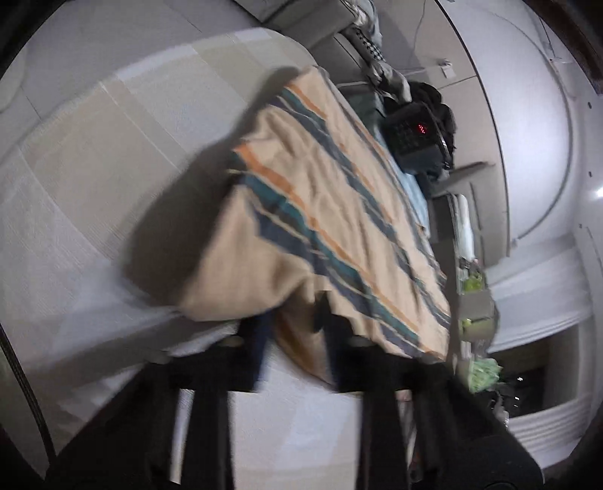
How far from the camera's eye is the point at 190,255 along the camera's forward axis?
0.114 metres

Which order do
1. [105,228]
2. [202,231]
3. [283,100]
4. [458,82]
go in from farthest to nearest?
1. [458,82]
2. [283,100]
3. [202,231]
4. [105,228]

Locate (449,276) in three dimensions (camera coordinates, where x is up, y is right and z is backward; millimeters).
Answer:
(-150, 592, -719)

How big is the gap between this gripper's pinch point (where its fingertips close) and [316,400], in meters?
0.100

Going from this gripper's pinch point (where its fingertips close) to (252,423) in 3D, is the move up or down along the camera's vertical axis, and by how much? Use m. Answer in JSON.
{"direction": "down", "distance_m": 0.082}

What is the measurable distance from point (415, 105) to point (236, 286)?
984 mm

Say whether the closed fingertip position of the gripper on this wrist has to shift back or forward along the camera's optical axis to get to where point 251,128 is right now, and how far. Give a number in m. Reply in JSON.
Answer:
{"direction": "forward", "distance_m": 0.036}

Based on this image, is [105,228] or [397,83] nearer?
[105,228]

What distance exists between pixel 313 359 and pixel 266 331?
59 mm

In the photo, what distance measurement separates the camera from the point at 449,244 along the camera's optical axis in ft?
2.744

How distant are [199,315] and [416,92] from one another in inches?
78.08

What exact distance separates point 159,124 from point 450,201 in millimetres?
2683

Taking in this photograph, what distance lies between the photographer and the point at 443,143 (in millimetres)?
703

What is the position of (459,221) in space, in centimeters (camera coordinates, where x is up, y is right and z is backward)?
(16.4, 174.1, -195.0)

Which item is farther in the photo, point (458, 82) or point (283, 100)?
point (458, 82)

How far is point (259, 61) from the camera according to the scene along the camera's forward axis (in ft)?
0.637

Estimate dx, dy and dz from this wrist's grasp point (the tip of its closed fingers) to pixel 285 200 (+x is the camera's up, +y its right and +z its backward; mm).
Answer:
(56, -5, -5)

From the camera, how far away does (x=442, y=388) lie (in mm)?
47

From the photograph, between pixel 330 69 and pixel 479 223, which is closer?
pixel 330 69

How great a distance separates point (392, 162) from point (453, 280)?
20.11 inches

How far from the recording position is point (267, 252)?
4.46 inches

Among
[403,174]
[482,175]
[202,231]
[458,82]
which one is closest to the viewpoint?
[202,231]

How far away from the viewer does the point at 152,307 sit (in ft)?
0.302

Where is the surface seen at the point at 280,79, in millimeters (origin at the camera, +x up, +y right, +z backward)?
(178, -15, -216)

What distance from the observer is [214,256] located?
0.095 m

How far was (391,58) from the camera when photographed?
4.441 ft

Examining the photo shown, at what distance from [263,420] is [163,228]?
13.3 cm
